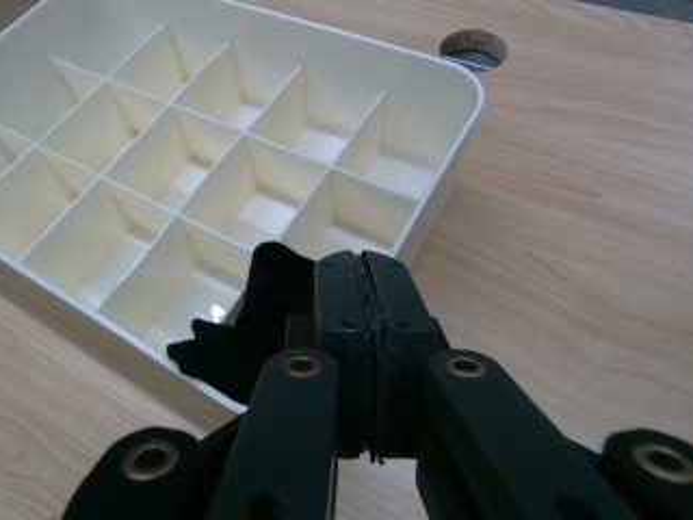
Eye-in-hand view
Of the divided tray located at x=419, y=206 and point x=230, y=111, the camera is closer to the divided tray located at x=419, y=206.
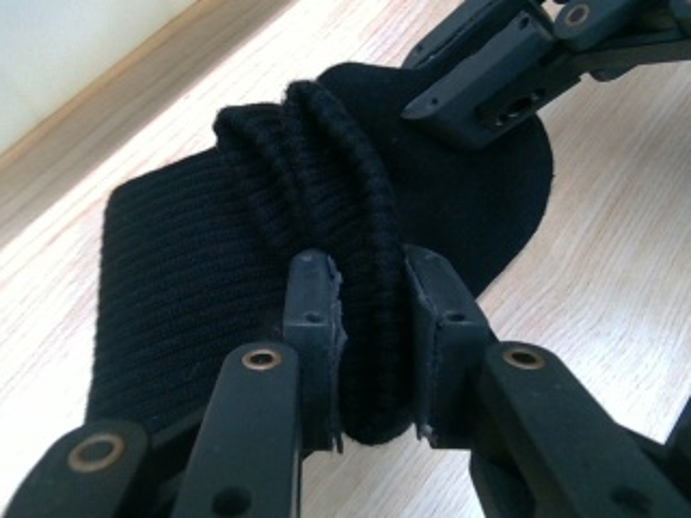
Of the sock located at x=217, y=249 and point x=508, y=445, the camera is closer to point x=508, y=445.
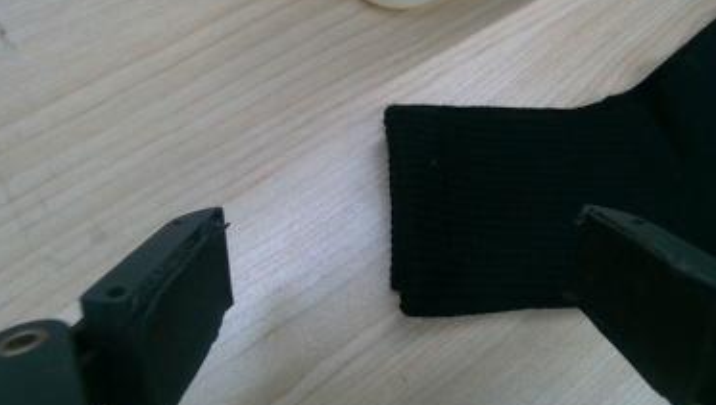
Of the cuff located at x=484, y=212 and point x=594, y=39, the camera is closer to the cuff located at x=484, y=212.
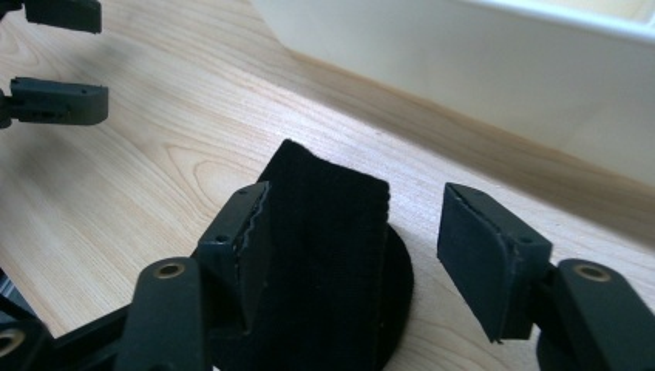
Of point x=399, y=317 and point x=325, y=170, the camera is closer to point x=399, y=317.
